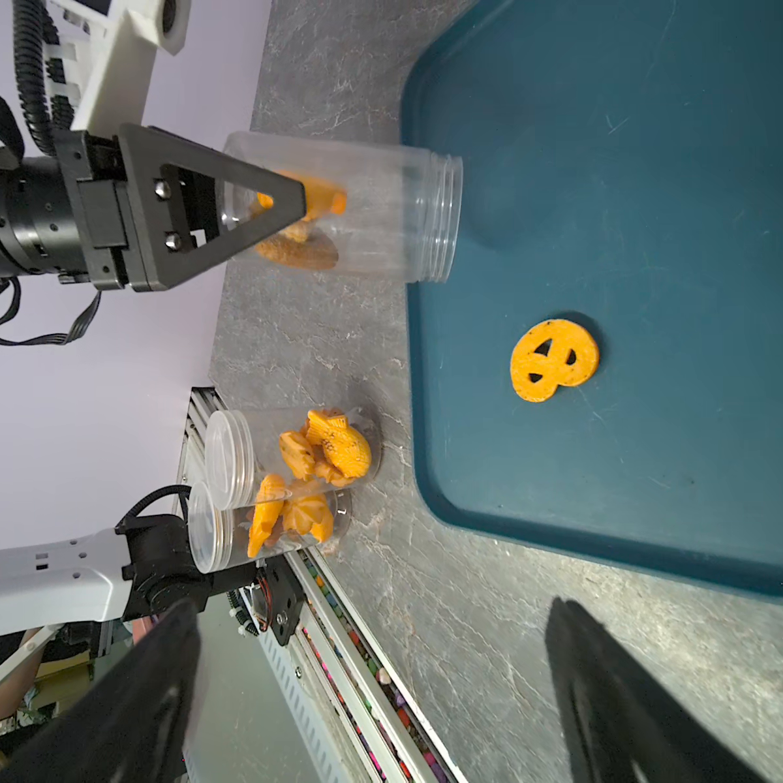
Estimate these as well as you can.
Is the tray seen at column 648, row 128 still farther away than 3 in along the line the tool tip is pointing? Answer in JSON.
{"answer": true}
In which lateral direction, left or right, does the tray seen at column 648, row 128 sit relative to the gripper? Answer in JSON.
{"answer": "right"}
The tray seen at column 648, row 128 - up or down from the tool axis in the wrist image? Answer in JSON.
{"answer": "up"}
